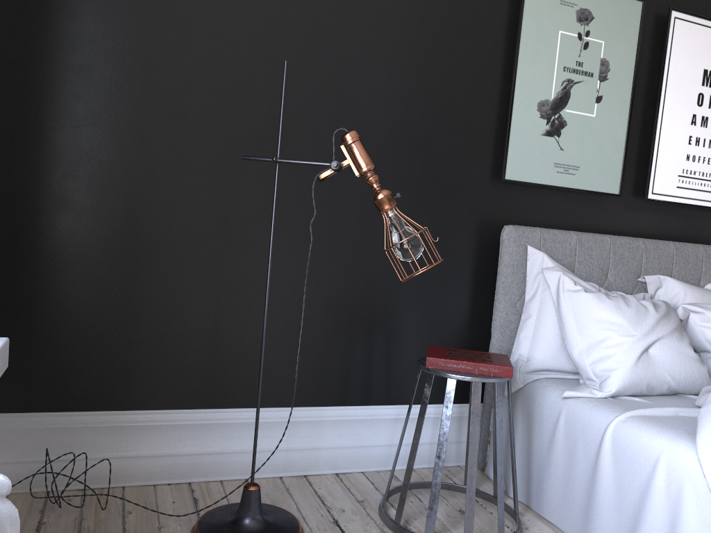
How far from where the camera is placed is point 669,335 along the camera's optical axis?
278cm

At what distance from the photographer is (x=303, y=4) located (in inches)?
109

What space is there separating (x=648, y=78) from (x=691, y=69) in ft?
0.91

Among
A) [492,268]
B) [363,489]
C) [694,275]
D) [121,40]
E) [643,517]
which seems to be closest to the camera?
[643,517]

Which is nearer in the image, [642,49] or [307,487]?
[307,487]

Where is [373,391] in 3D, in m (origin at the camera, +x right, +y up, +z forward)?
(0.09, -0.57, 3.10)

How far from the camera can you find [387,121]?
2.97 m

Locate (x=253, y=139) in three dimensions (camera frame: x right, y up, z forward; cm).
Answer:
(-46, 63, 276)

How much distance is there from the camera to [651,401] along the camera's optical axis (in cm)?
264

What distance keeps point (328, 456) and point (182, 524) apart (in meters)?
0.82

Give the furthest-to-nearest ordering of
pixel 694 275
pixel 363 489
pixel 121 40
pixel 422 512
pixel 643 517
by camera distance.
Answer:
pixel 694 275
pixel 363 489
pixel 422 512
pixel 121 40
pixel 643 517

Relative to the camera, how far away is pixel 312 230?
114 inches

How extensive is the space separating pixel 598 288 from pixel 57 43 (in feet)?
8.77

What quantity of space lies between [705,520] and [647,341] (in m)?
0.89

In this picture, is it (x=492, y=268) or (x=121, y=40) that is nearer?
(x=121, y=40)

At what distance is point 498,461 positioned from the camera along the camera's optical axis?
244cm

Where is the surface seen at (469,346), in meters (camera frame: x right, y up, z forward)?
(0.60, -0.36, 3.28)

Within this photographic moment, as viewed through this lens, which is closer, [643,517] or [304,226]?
[643,517]

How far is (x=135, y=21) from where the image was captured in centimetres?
254

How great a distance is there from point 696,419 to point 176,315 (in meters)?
2.19

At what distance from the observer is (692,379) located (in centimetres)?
275

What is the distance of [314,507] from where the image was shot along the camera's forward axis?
2.65m

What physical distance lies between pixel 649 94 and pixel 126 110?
2826 millimetres
